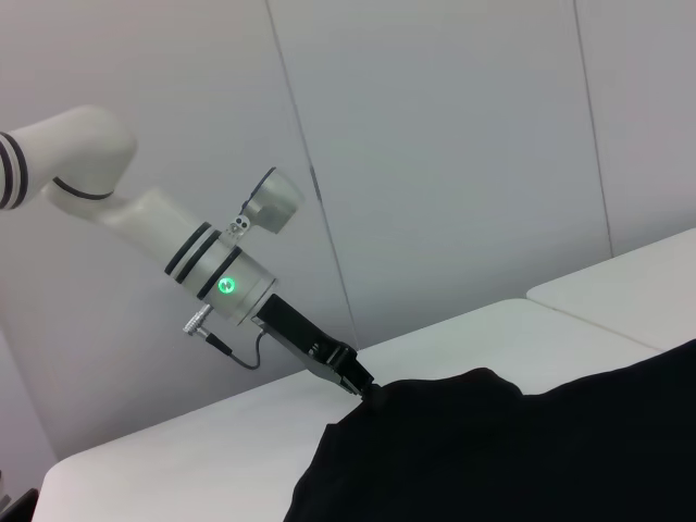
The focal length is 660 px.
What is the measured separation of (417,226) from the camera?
2.909ft

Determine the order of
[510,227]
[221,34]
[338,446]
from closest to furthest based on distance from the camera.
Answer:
[338,446], [221,34], [510,227]

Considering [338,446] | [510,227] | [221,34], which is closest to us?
[338,446]

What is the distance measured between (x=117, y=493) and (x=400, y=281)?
1.446 feet

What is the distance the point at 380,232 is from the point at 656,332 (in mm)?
364

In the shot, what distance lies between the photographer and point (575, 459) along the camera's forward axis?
1.574 feet

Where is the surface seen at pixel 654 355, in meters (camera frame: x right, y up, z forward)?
(0.273, -0.084, 0.606)

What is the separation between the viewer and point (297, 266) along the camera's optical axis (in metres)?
0.867

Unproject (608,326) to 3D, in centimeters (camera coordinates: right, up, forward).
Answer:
(26.3, -6.6, 68.7)

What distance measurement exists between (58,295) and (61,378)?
0.107 metres

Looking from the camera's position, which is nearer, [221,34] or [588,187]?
[221,34]

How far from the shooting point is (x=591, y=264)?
3.117 ft

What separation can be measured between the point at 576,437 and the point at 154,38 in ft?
2.041

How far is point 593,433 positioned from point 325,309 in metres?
0.445

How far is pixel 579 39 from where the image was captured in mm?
864

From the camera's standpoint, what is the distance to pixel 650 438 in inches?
18.97

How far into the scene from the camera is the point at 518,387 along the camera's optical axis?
23.84 inches

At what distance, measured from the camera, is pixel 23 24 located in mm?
739

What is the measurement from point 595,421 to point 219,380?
506 mm

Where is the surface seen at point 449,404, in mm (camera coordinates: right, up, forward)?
(87, -129, 601)

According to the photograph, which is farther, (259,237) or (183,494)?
(259,237)

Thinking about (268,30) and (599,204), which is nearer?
(268,30)

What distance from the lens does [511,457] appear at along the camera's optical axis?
1.644 ft
